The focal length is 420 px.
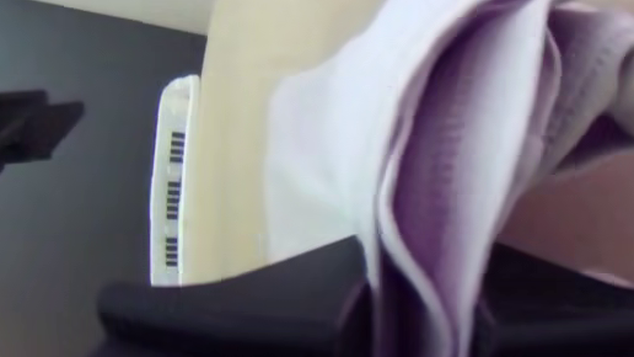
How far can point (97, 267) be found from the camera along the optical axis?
1.388 m

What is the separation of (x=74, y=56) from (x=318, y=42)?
51.70 inches

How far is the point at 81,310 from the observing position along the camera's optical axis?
1354 millimetres

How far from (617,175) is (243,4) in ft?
1.716

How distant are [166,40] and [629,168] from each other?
1577 mm

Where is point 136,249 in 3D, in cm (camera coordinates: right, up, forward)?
(-68.1, -27.4, 146.5)

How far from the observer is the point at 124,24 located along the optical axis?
4.492ft

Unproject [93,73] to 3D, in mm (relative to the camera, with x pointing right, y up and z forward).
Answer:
(-822, 334, 1336)

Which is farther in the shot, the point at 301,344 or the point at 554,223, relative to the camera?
the point at 554,223

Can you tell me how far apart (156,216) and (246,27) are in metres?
0.690

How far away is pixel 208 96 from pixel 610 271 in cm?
59.9

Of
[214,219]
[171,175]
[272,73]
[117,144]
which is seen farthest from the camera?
[117,144]

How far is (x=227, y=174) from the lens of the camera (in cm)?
53.1

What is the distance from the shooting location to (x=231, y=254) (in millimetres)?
509

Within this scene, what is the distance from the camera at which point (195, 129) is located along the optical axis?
68.7cm

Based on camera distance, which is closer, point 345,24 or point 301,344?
point 301,344

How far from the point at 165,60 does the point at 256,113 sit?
46.41 inches

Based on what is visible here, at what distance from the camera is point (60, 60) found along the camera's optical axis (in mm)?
1265

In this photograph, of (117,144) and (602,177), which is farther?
(117,144)

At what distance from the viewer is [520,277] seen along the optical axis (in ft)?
0.196

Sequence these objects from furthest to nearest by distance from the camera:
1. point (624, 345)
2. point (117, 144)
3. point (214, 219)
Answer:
point (117, 144) → point (214, 219) → point (624, 345)

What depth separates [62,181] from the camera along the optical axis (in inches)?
51.53

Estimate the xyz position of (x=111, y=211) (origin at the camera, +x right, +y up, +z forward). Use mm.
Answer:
(-757, -137, 1409)
